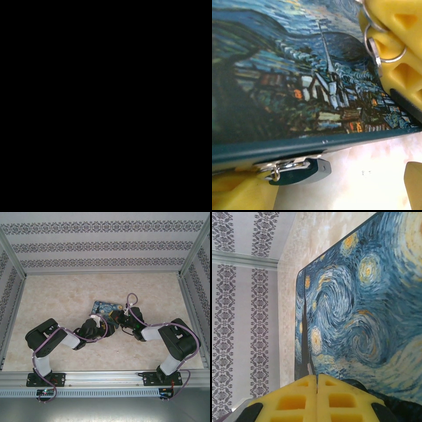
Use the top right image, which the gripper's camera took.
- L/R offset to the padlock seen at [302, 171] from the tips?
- Left 1.8 centimeters
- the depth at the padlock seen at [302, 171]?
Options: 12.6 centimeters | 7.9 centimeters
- 7.9 centimeters
